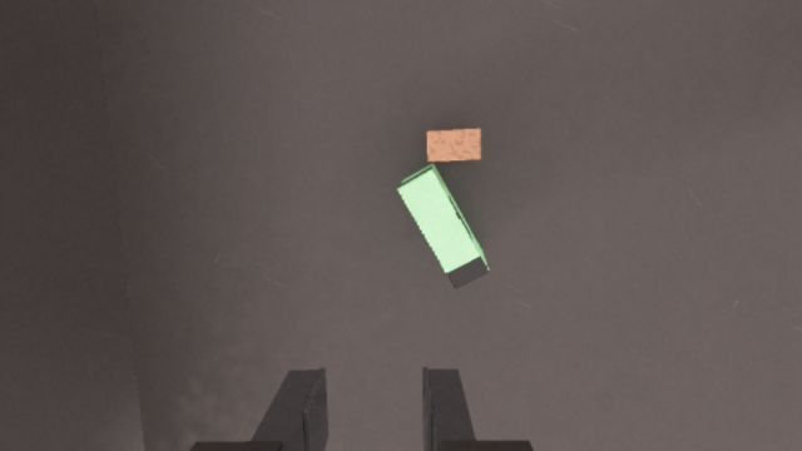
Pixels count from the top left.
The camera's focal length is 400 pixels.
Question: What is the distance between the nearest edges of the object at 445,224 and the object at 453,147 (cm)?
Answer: 0.5

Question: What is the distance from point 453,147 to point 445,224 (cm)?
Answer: 5.1

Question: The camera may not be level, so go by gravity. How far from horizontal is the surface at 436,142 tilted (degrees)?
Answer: 0

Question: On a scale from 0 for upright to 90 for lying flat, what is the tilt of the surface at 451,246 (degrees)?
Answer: 90

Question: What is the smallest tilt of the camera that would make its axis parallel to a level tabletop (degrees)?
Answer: 76

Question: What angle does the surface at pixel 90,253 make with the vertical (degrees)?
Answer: 0

